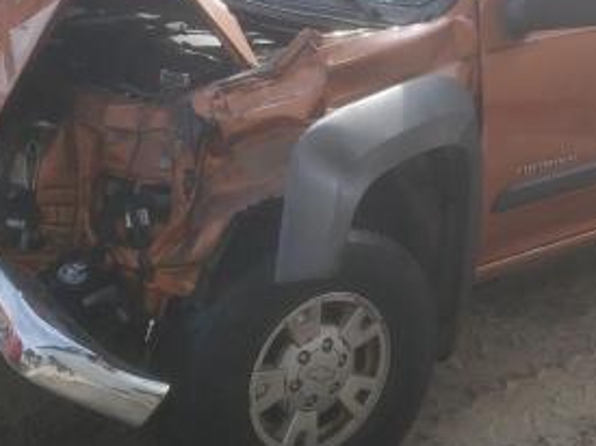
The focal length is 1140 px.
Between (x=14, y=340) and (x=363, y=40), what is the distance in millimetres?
1171

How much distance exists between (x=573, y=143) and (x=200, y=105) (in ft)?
4.65

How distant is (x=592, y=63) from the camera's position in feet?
11.6

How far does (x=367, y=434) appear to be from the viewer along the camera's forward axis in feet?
10.3

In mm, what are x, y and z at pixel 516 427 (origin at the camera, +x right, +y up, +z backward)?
(688, -644, -3576)

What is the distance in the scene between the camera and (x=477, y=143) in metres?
3.20

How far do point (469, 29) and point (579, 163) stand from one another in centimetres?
69

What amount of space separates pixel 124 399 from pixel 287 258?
1.57 feet

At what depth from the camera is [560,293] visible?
4.64 meters

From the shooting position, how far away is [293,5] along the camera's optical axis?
3580mm

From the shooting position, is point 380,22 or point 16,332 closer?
point 16,332

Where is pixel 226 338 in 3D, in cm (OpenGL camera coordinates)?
(-17, -27, -274)

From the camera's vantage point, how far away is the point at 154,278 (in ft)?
9.28

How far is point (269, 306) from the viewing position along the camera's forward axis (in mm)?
2782

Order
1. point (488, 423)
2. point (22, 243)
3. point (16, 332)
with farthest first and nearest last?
point (488, 423)
point (22, 243)
point (16, 332)

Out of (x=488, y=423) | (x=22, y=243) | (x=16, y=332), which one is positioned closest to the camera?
(x=16, y=332)

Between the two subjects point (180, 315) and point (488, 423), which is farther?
point (488, 423)

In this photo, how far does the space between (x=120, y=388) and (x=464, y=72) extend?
1339mm

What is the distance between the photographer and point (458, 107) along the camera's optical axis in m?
3.09

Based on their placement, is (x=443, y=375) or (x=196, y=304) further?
(x=443, y=375)

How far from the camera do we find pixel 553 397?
3.77 metres

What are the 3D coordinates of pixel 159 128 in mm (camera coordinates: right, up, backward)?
(-342, 235, -2874)

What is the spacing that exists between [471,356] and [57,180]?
172cm
